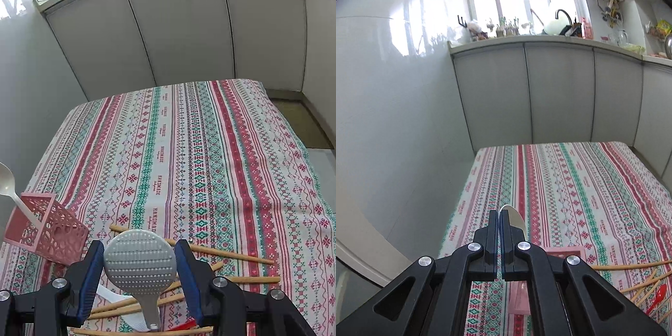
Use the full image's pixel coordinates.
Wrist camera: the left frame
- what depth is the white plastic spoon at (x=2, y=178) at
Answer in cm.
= 20.0
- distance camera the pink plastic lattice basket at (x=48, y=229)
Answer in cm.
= 19.5
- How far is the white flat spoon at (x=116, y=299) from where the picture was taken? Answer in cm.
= 21.1
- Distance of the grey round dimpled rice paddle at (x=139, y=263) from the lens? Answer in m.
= 0.103
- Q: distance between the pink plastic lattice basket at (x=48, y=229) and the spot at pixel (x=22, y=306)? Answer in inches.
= 6.6
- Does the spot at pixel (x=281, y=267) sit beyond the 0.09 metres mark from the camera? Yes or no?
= Yes
